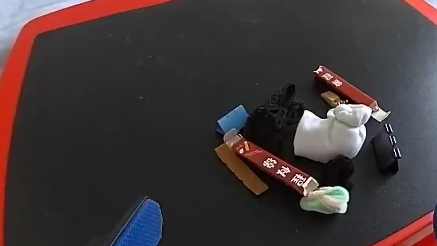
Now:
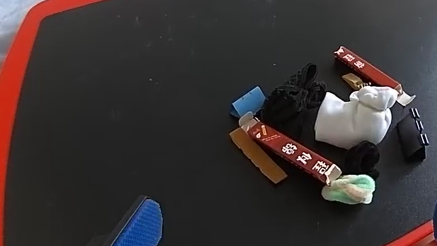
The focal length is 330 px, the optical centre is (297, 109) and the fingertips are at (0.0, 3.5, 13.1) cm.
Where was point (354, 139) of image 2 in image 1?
[330, 154]
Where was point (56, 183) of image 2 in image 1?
[53, 192]
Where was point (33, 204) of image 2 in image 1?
[31, 212]
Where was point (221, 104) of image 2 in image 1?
[207, 121]
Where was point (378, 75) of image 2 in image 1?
[355, 93]
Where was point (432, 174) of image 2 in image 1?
[406, 185]
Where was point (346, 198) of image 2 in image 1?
[322, 208]
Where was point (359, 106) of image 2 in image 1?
[335, 123]
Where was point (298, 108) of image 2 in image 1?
[278, 126]
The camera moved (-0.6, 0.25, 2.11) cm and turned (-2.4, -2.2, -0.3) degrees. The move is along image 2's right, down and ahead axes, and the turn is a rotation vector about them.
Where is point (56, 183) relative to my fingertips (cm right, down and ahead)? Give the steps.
Same point in image 1: (53, 192)
Lens distortion: too large to triangulate
Depth: about 21.5 cm
Right of the camera: about -20.0 cm
Down from the camera: about 6.1 cm
From the fingertips = (right, down, depth) - fingertips = (-20.0, 6.1, 21.5) - (0.0, 3.5, 13.1) = (-20.0, 2.6, 8.4) cm
Between the fingers? no
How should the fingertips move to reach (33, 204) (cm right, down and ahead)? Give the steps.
Same point in image 1: (31, 212)
Lens distortion: too large to triangulate
Depth: about 19.8 cm
Right of the camera: about -21.7 cm
Down from the camera: about 7.8 cm
From the fingertips = (right, down, depth) - fingertips = (-21.7, 7.8, 19.8) - (0.0, 3.5, 13.1) = (-21.7, 4.3, 6.7) cm
Between the fingers? no
